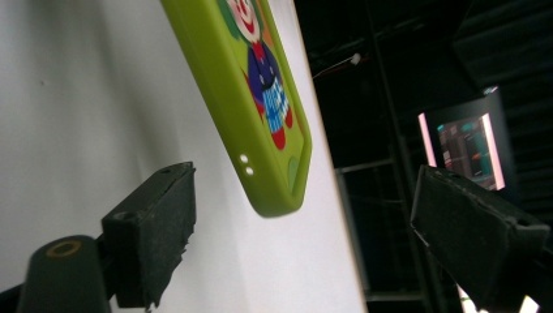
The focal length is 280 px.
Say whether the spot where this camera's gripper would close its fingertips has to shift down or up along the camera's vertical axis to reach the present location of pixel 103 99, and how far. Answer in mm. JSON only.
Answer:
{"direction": "up", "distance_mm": 34}

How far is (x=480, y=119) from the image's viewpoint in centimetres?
114.8

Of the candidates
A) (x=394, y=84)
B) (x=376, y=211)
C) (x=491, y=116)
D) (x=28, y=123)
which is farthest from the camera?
(x=376, y=211)

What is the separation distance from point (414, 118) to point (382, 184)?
1.324 feet

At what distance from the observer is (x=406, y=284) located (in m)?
1.540

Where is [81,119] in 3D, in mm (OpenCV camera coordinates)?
(-85, -16, 123)

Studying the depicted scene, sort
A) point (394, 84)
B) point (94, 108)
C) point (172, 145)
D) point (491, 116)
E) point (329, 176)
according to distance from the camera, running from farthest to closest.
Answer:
1. point (394, 84)
2. point (491, 116)
3. point (329, 176)
4. point (172, 145)
5. point (94, 108)

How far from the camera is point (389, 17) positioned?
1225 millimetres

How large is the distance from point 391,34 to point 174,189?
1521 mm

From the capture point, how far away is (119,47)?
0.489ft

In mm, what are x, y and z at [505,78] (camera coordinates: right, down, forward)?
(1108, -374, 1360)

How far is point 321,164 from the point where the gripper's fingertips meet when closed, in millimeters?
323

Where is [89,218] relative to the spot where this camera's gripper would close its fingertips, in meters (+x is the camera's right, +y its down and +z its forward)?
(-0.087, 0.019, 0.005)

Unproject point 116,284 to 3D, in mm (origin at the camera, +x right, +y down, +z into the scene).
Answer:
(-36, 29, 63)

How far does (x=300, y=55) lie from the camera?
0.448 metres

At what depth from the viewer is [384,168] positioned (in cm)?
146.5

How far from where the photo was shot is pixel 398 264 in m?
1.539

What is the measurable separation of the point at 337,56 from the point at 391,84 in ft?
1.013

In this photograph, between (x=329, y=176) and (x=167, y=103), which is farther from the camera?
(x=329, y=176)

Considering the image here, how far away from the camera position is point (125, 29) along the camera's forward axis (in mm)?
156

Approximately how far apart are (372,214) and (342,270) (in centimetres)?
121.9

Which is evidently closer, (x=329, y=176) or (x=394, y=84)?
(x=329, y=176)

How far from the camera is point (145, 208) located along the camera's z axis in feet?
0.215

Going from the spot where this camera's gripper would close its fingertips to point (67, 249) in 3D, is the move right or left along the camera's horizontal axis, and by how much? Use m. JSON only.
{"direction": "left", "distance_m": 0.051}

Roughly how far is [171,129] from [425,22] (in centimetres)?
144.0

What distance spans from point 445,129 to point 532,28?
0.671m

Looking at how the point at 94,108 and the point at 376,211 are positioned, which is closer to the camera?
the point at 94,108
